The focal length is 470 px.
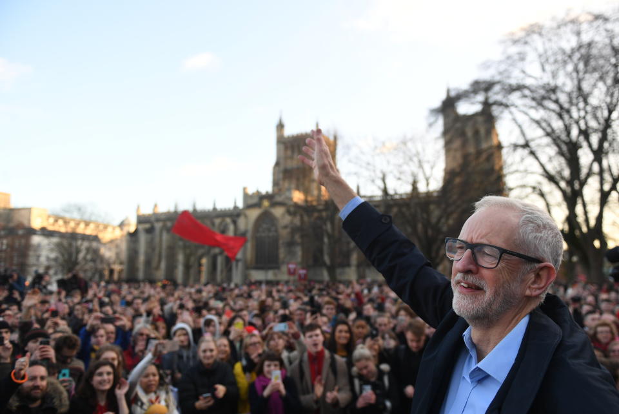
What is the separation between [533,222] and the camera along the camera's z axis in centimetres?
163

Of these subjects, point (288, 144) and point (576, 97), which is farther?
point (288, 144)

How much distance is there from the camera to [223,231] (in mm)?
57625

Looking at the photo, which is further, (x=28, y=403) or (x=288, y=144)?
(x=288, y=144)

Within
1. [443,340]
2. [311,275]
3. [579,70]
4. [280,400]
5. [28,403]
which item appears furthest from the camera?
[311,275]

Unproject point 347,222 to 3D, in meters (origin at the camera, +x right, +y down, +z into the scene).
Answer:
(0.19, 0.08, 2.35)

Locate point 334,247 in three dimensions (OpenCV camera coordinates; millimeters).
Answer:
(1857, 3039, 35094)

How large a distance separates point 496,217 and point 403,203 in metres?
26.1

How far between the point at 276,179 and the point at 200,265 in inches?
587

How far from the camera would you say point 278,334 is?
6.18 meters

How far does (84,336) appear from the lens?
6.93 meters

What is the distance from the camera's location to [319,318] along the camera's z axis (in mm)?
7988

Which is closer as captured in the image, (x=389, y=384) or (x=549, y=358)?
(x=549, y=358)

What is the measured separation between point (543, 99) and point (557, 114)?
0.78m

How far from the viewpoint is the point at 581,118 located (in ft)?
56.4

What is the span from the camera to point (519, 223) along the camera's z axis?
162cm

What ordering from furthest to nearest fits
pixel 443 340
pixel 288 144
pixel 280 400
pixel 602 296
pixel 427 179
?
pixel 288 144, pixel 427 179, pixel 602 296, pixel 280 400, pixel 443 340

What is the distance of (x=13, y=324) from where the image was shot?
733cm

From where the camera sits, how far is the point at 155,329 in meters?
7.99

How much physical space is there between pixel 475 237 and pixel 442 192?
22.2 meters

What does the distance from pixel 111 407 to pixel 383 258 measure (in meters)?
3.17

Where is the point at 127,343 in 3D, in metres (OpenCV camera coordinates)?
(-2.89, 2.17, 7.45)

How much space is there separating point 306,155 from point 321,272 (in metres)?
45.9
